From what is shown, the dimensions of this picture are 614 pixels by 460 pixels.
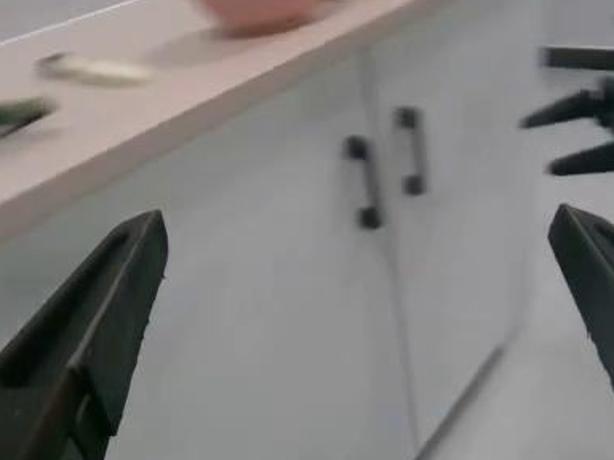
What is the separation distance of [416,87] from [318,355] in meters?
0.311

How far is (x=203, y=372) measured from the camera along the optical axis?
17.79 inches

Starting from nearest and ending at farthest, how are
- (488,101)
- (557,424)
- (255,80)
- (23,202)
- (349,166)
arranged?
(23,202) → (255,80) → (349,166) → (488,101) → (557,424)

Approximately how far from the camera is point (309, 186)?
19.18 inches

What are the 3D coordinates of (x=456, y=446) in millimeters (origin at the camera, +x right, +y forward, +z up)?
(263, 898, -382)

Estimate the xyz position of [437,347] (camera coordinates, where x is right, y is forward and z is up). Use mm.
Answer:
(202, 802, -183)

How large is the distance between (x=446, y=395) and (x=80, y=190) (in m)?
0.765

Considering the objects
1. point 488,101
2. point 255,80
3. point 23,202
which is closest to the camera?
point 23,202

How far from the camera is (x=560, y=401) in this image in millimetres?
946

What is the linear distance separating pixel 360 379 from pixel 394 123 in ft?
1.045

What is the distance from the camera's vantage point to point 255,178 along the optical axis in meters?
0.434

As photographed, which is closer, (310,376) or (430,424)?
(310,376)

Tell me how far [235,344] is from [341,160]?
201 millimetres

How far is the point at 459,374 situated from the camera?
0.911 meters

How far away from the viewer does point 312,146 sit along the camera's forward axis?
47.7 cm

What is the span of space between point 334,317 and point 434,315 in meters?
0.241

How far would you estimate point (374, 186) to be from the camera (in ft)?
1.837

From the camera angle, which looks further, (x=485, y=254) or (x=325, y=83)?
(x=485, y=254)

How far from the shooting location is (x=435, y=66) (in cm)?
58.8

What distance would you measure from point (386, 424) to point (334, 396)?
17.5 centimetres

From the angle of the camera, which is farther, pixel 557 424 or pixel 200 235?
pixel 557 424

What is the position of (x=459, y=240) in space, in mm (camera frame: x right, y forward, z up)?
(220, 750, -15)

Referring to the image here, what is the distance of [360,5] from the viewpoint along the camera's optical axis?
531 millimetres
